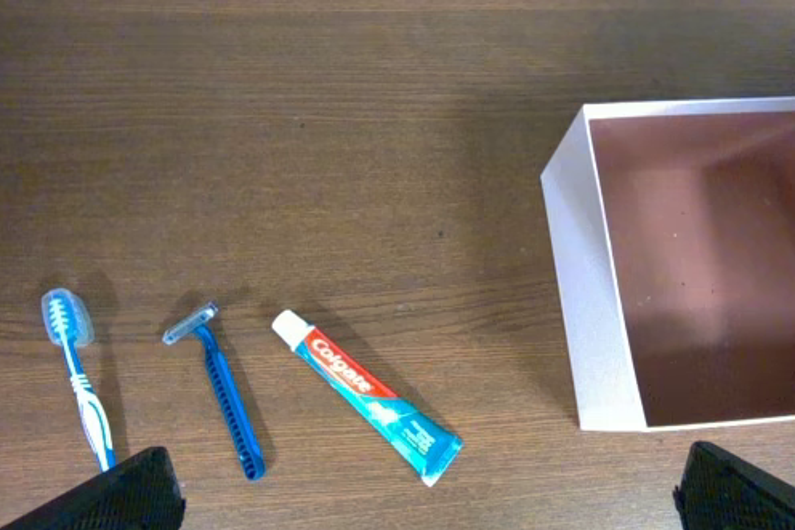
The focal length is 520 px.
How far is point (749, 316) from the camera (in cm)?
37.9
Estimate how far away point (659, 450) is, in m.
0.351
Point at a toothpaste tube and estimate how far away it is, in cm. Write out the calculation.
Location: (427, 445)
Edges: (291, 311), (447, 466)
Size in the image = √((447 - 291)² + (466 - 311)²) = 220 px
True size ≈ 14.1 cm
Distance from the camera = focal length × true size / size in the image = 520 × 14.1 / 220 = 33.3 cm
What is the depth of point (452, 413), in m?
0.347
